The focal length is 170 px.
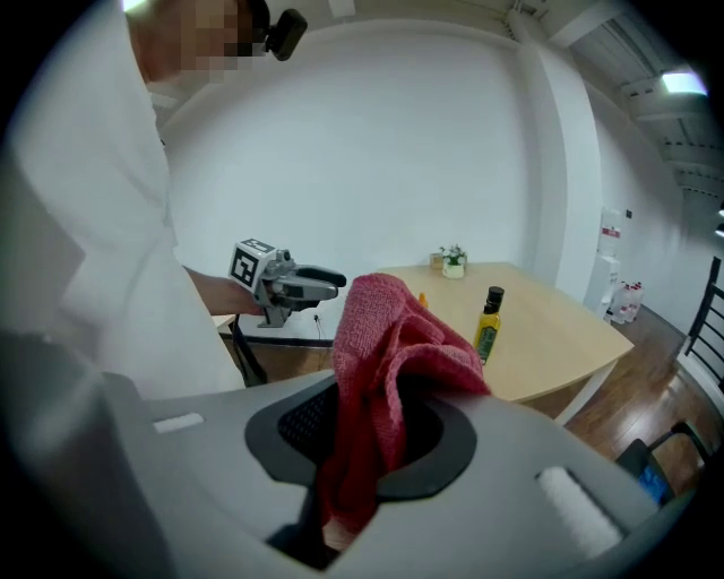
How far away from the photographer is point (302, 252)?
1.226 metres

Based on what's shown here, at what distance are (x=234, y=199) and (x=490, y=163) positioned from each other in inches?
75.30

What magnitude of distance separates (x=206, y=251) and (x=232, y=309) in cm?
169.2

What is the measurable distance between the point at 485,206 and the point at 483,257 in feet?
1.185

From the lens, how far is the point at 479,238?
1.048m

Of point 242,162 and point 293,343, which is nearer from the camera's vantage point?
point 242,162

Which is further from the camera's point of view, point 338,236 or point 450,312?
point 338,236

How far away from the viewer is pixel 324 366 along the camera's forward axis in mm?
1374

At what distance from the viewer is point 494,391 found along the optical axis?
0.956 feet

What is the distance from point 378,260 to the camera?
1195mm

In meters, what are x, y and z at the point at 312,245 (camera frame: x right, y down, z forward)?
(-0.374, -0.294, 1.200)

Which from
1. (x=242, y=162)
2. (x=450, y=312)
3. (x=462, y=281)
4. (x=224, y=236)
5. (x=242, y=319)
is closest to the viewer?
(x=450, y=312)

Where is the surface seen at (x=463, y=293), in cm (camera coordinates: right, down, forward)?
(45.5, 3.3, 72.2)

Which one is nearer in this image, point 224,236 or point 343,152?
point 343,152

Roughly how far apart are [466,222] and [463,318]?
79.9cm

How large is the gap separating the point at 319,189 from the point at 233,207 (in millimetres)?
775

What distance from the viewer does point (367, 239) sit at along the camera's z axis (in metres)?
1.144

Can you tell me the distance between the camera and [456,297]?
2.267ft

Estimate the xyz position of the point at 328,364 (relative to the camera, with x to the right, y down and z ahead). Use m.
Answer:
(-0.311, 0.687, 1.403)

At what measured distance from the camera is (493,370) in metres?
0.342

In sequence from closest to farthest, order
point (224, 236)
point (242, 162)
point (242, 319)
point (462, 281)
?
point (462, 281)
point (242, 162)
point (224, 236)
point (242, 319)

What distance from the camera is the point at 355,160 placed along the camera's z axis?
948 mm

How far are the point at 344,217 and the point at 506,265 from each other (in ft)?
3.871
